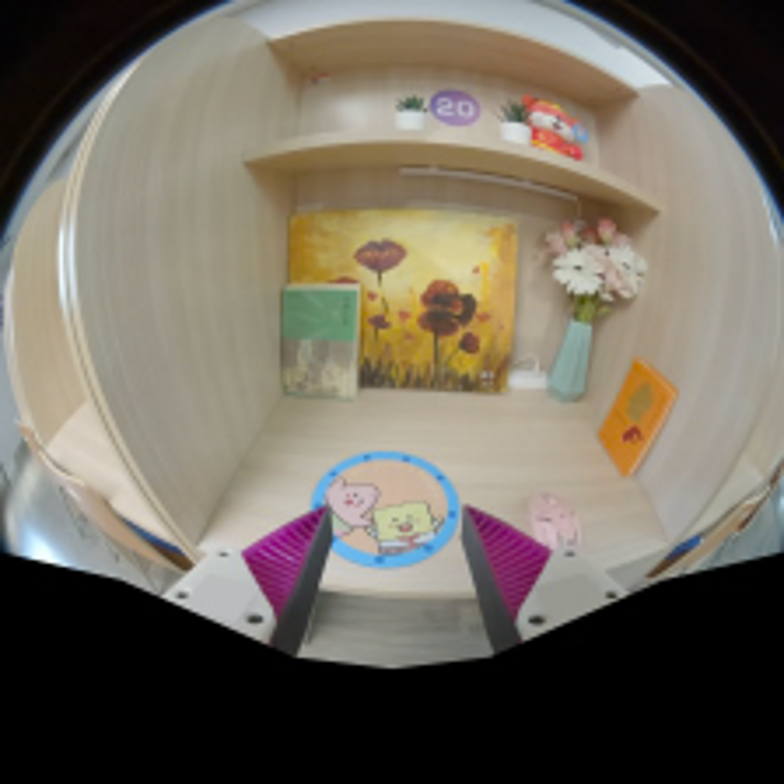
The horizontal direction the orange card must move in the image to reach the flower painting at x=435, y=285 is left.
To reach the orange card, the green book would have to move horizontally in the image, toward the right.
toward the green book, the camera-relative depth direction for the orange card: farther
the depth move for the orange card to reach the flower painting, relative to the camera, is farther
